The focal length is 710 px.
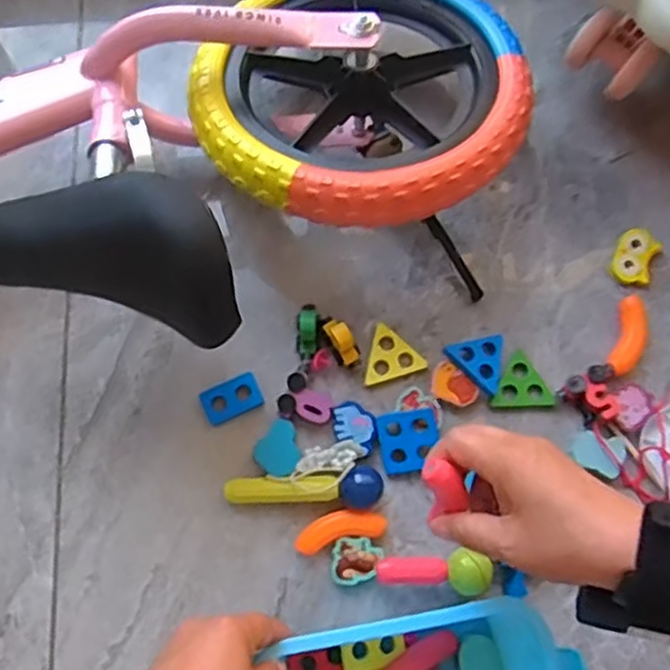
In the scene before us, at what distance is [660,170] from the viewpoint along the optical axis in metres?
0.631

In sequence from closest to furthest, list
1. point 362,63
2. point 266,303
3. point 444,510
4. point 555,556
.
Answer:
point 555,556 → point 444,510 → point 362,63 → point 266,303

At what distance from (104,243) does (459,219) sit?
1.010 feet

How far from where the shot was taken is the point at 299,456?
55.2cm

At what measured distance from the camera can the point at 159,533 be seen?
546 millimetres

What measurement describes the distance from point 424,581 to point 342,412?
141mm

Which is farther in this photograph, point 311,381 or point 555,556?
point 311,381

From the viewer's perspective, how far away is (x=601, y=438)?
0.554m

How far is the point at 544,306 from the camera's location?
0.592 m

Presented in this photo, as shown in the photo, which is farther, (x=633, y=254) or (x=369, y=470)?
(x=633, y=254)

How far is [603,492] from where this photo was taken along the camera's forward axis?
1.192ft

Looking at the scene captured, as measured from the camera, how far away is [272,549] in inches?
21.46

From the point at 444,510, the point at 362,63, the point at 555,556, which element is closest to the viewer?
the point at 555,556

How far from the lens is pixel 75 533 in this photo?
547 millimetres

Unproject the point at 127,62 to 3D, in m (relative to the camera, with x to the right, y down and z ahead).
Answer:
(-0.158, -0.208, 0.537)

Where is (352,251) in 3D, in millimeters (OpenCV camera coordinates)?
(15, -71, 599)

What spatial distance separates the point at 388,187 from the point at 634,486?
0.306 meters

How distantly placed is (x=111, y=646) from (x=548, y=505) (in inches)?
13.88

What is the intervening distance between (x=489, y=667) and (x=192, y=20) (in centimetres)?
51.2

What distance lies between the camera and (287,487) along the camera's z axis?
532mm

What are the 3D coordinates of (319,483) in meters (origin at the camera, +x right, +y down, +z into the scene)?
(-0.012, 0.111, 0.529)

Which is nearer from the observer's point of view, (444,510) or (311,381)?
(444,510)

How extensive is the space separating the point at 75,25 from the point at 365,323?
0.393m
